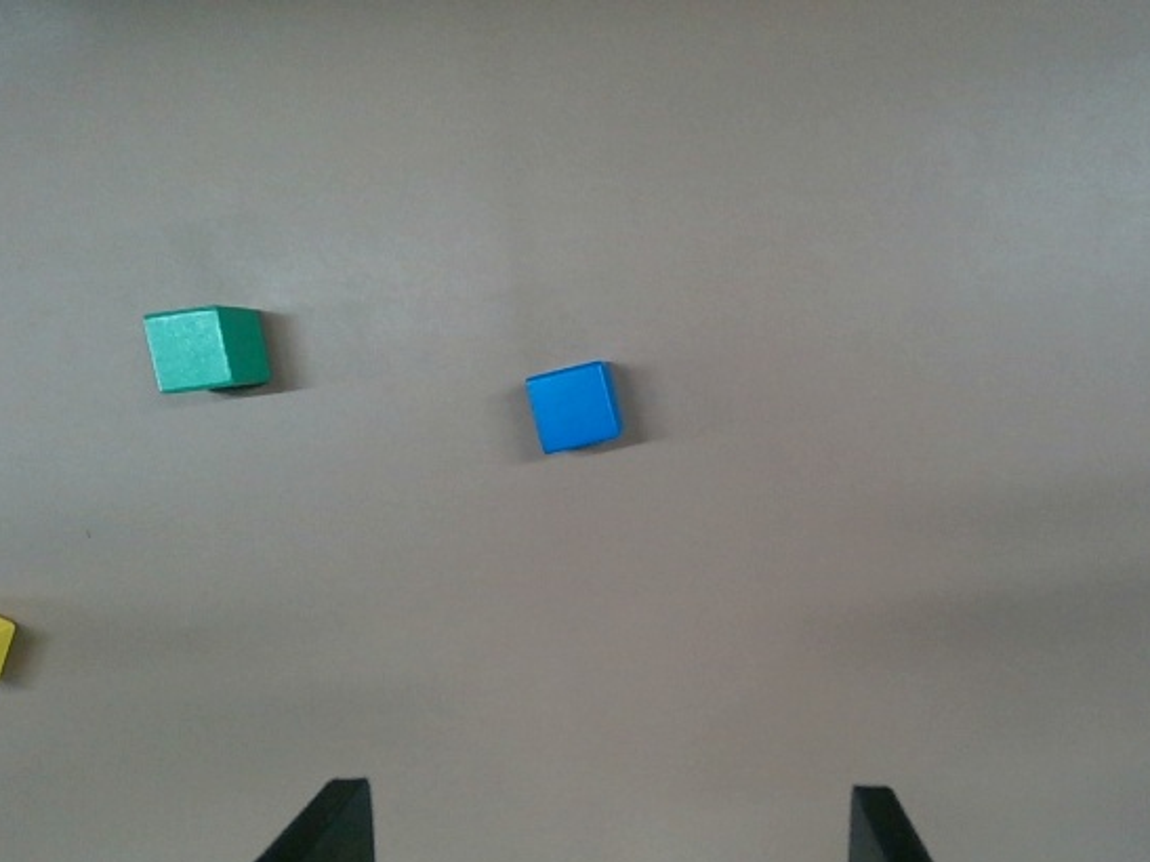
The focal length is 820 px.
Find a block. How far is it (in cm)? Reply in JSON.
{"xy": [202, 347], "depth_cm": 50.8}
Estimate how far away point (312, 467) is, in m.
0.572
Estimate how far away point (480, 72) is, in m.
0.523
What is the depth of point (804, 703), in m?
0.595
